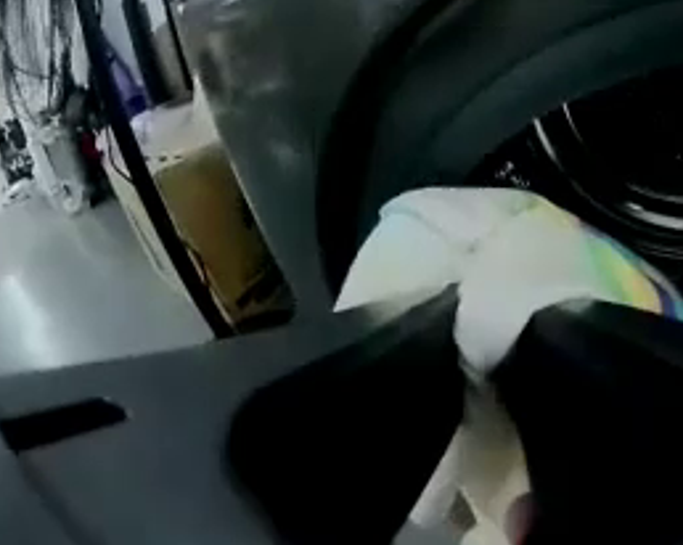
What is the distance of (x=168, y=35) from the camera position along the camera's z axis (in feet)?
7.544

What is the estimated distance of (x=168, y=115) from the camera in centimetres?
150.4

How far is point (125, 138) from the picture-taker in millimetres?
741

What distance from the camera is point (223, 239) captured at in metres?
1.149

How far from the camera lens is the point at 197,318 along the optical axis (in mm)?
1378

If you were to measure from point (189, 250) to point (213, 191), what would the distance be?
15.8 centimetres

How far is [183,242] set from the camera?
3.581 feet

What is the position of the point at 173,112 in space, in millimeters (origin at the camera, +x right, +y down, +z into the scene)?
(-671, -545, 1510)

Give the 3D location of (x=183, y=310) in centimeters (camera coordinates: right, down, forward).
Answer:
(-50.9, 14.1, 144.1)

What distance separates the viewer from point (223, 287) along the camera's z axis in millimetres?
1182

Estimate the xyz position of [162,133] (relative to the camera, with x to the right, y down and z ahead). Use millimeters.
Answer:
(-682, -452, 1486)

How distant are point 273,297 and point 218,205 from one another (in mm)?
319

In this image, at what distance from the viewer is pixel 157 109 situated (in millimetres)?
1560

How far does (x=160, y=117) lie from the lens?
1.500 metres
